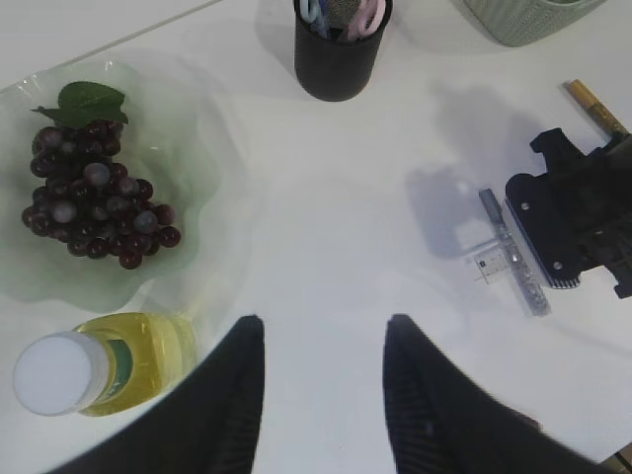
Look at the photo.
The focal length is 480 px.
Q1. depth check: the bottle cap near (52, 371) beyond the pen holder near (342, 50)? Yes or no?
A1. no

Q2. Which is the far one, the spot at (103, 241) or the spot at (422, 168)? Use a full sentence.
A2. Between the spot at (103, 241) and the spot at (422, 168), the more distant from the lens is the spot at (422, 168).

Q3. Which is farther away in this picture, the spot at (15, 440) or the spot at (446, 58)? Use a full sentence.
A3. Looking at the spot at (15, 440) and the spot at (446, 58), the one further back is the spot at (446, 58).

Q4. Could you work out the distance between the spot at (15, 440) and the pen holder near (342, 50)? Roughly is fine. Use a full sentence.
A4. distance from the spot at (15, 440) to the pen holder near (342, 50) is roughly 43 cm

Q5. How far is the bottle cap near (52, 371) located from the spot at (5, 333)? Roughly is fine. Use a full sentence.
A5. From the bottle cap near (52, 371) to the spot at (5, 333) it is 25 cm.

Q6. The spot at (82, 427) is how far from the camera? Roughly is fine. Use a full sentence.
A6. Looking through the camera, the spot at (82, 427) is about 42 cm away.

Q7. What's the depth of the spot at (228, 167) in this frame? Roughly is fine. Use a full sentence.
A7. In camera coordinates, the spot at (228, 167) has a depth of 48 cm.

